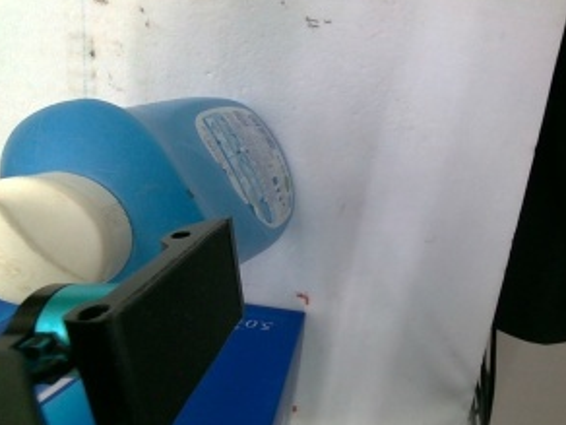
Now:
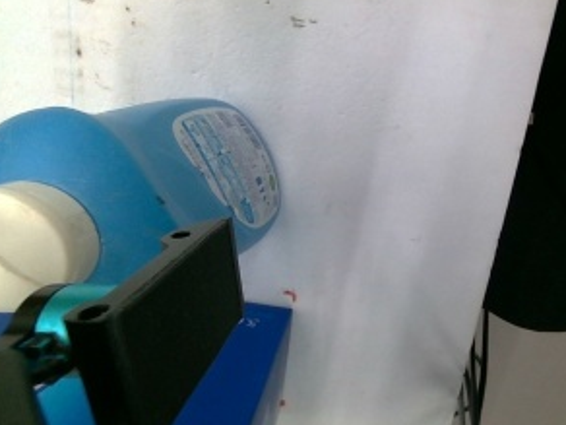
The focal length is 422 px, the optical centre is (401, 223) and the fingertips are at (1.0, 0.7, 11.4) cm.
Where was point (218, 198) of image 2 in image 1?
[239, 196]
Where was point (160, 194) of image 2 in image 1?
[190, 188]
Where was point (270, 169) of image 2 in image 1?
[284, 170]
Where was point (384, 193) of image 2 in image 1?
[397, 193]
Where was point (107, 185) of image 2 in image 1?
[139, 177]
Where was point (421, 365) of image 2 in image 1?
[432, 370]
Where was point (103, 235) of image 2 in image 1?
[136, 228]
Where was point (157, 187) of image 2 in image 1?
[187, 181]
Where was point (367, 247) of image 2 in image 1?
[380, 249]
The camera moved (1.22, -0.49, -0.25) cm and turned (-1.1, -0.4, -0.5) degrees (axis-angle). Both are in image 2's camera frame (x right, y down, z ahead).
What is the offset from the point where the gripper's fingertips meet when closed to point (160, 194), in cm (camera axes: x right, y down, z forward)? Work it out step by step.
Match in image 1: (190, 188)
Lens distortion: small
Corrected for the turn = (190, 188) rotated by (1.1, 0.4, 0.5) degrees = (194, 178)
Shift in x = 194 - 160 = 34 px
Pixels from centre = 194 - 401 = -207 px
Depth = (focal length * move right - pixels from centre * move ahead) / shift = (422 * 1.22 - (-207) * (-0.25)) / 34 = (514.84 - 51.75) / 34 = 463.09 / 34 = 13.6 cm
Right of the camera = (x - centre x) * depth / focal length = (160 - 401) * 13.6 / 422 = -7.8 cm
Down from the camera = (y - centre y) * depth / focal length = (194 - 223) * 13.6 / 422 = -0.9 cm
From the fingertips = (right, down, depth) - fingertips = (-7.8, -0.9, 13.6) - (1.0, 0.7, 11.4) = (-8.8, -1.6, 2.2) cm
If I closed now, would that point be between the fingertips? no
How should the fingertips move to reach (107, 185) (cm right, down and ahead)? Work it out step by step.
Match in image 1: (139, 177)
Lens distortion: small
Corrected for the turn = (139, 177) rotated by (1.1, 0.4, 0.5) degrees = (143, 167)
Shift in x = 143 - 107 = 36 px
Pixels from centre = 143 - 401 = -258 px
Depth = (focal length * move right - pixels from centre * move ahead) / shift = (422 * 1.22 - (-258) * (-0.25)) / 36 = (514.84 - 64.5) / 36 = 450.34 / 36 = 12.5 cm
Right of the camera = (x - centre x) * depth / focal length = (107 - 401) * 12.5 / 422 = -8.7 cm
Down from the camera = (y - centre y) * depth / focal length = (185 - 223) * 12.5 / 422 = -1.1 cm
From the fingertips = (right, down, depth) - fingertips = (-8.7, -1.1, 12.5) - (1.0, 0.7, 11.4) = (-9.7, -1.8, 1.1) cm
If I closed now, would that point be between the fingertips? no
